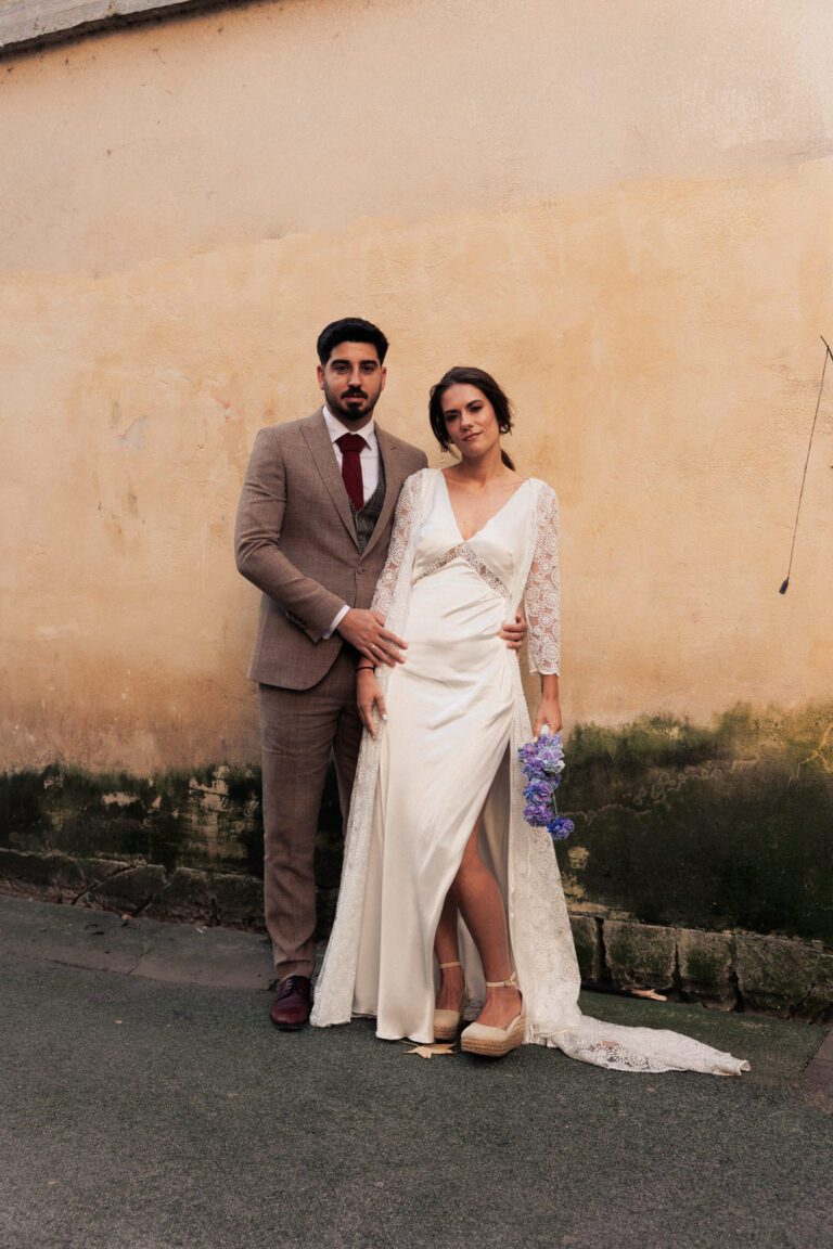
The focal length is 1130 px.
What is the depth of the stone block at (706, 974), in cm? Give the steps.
Opposite edges: (707, 932), (707, 1007)
Actual size ≈ 25.8 cm
Size in pixels = 1007 - 932 = 75 px
Depth = focal length * actual size / size in pixels = 1130 * 25.8 / 75 = 388.7 cm
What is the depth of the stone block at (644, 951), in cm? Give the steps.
Opposite edges: (604, 955), (676, 955)
Actual size ≈ 25.1 cm
Size in pixels = 676 - 604 = 72 px
Depth = focal length * actual size / size in pixels = 1130 * 25.1 / 72 = 393.9 cm
